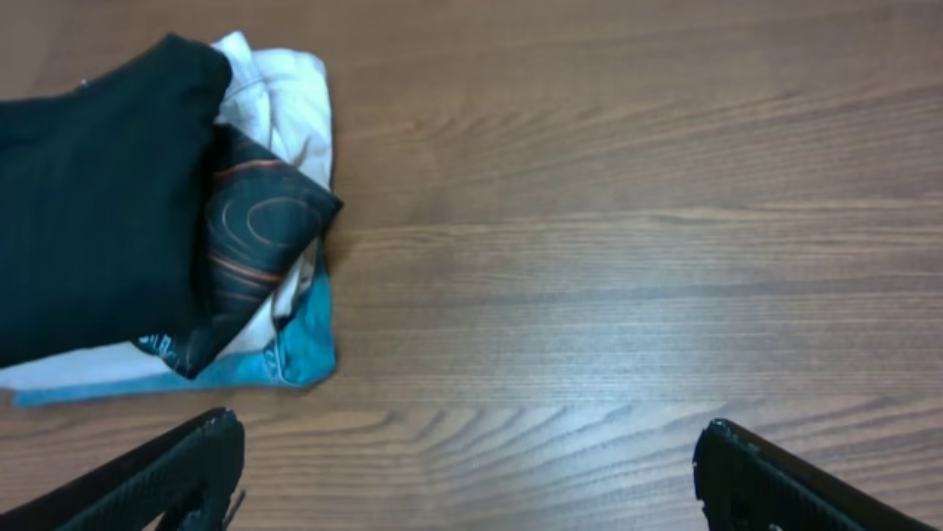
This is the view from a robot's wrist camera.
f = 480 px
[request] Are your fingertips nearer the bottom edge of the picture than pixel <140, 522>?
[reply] No
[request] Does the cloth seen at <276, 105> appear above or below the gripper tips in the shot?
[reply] Above
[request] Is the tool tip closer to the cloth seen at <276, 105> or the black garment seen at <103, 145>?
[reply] The black garment
